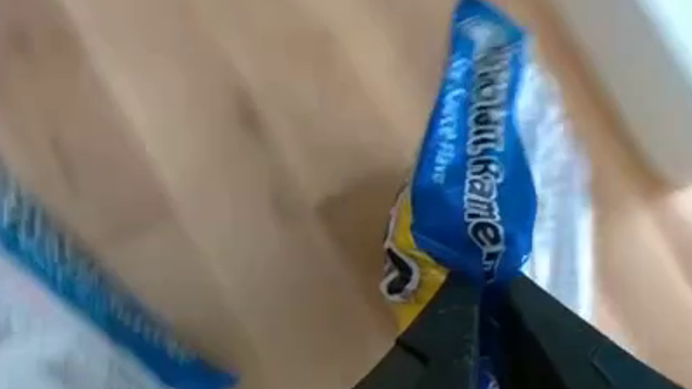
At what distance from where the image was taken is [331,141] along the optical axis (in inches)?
9.19

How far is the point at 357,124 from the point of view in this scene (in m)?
0.236

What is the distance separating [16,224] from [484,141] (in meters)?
0.157

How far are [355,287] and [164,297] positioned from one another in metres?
0.068

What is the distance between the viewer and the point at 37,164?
0.217m

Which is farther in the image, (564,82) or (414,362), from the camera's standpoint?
(564,82)

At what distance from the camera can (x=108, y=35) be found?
9.06 inches

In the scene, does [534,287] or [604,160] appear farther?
[604,160]

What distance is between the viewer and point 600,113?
0.254m

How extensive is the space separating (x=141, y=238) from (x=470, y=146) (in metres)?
0.145

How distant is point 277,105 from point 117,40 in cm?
6.3

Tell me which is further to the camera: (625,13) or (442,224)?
(625,13)

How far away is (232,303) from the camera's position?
215 millimetres

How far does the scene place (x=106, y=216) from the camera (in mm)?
216

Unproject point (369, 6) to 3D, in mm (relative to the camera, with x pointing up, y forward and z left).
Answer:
(83, 249, -11)

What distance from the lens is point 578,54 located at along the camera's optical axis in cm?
25.6

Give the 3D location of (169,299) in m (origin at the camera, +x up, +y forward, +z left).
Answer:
(-0.038, 0.212, 0.061)
